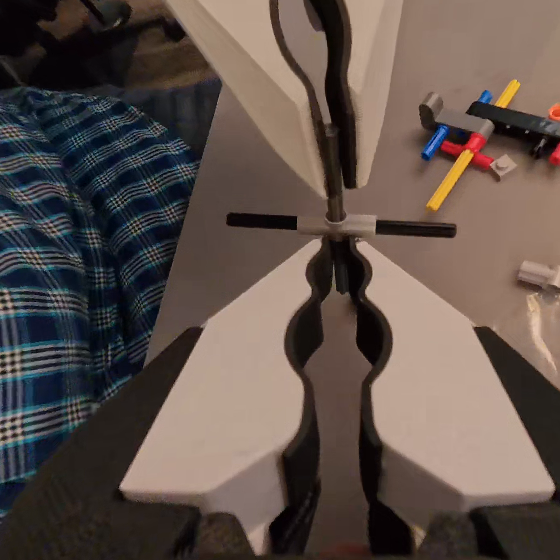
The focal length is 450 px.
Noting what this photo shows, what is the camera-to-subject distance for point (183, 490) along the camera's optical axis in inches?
2.59

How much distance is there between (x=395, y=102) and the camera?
0.709 ft

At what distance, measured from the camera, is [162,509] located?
6.4cm

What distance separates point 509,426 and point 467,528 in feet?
0.07

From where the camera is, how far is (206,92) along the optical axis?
0.32 m

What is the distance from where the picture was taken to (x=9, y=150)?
0.771 feet

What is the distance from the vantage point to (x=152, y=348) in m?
0.22

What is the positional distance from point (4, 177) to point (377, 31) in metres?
0.19

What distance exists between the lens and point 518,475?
6.1cm

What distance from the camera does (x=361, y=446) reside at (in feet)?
0.25

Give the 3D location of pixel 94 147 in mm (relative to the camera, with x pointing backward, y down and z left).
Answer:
(-290, -80, 109)

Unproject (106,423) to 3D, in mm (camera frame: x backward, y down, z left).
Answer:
(-77, 24, 27)

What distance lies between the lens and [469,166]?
0.18m

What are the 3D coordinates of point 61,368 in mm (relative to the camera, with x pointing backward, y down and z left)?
(-179, 33, 79)
